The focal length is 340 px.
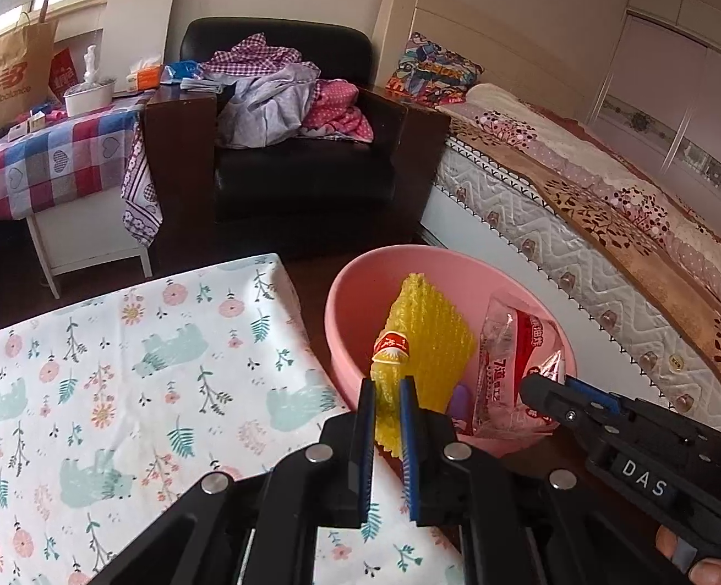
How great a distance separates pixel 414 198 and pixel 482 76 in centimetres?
103.6

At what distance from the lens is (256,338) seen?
0.864ft

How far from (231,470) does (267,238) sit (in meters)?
0.837

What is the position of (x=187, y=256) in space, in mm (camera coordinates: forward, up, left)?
(870, 104, 492)

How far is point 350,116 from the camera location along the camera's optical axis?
1.052 m

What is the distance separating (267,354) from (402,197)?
95.9 centimetres

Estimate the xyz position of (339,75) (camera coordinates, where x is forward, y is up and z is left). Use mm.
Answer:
(1189, 892, 103)

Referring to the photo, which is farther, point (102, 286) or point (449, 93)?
point (449, 93)

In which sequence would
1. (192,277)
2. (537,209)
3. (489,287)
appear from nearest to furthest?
(192,277), (489,287), (537,209)

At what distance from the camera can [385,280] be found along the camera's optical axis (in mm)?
334

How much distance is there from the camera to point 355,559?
150 millimetres

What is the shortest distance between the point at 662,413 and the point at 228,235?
3.149 feet

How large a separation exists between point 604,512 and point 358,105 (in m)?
1.284

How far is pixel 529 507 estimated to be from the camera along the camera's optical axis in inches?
2.39

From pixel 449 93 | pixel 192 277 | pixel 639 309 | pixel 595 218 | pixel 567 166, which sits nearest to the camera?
pixel 192 277

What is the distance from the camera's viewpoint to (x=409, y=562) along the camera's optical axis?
0.486ft

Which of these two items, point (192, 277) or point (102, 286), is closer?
point (192, 277)

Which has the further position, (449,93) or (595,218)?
(449,93)

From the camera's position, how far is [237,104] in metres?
0.870

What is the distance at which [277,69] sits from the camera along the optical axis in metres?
1.001

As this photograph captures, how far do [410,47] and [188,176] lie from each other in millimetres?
1150

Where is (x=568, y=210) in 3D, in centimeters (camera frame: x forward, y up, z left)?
(72.9, 21.5, -52.5)

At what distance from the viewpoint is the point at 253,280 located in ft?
0.990
